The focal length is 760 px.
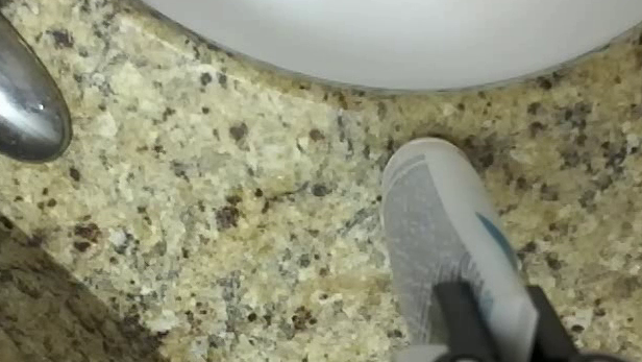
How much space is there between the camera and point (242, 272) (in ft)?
1.175

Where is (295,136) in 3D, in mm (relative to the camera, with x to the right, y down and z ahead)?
(-11, -19, 335)

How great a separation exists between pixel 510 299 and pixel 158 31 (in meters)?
0.225

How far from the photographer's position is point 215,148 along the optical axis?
341mm

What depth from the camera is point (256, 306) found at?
1.189ft

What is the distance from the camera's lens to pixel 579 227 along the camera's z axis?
33.1cm

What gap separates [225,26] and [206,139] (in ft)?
0.160

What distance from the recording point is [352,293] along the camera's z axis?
355 millimetres

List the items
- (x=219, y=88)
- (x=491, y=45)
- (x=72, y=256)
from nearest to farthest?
(x=491, y=45)
(x=219, y=88)
(x=72, y=256)

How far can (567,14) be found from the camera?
12.01 inches

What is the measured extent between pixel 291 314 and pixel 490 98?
0.136m

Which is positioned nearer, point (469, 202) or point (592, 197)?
point (469, 202)

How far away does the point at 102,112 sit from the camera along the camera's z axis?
0.343m

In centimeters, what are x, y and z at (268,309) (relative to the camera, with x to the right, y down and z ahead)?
(-2.5, 6.1, 36.3)

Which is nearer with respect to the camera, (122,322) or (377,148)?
(377,148)

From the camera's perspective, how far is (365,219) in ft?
1.125

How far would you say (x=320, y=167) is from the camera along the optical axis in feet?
1.109

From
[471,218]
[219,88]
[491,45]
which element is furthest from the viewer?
[219,88]

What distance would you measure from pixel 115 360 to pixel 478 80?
0.670 ft

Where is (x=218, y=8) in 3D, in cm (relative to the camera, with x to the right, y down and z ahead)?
(-4.2, -7.0, 32.6)

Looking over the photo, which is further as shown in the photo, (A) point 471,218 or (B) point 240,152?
(B) point 240,152

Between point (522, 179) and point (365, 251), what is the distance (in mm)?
77

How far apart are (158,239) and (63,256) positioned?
4.8 centimetres
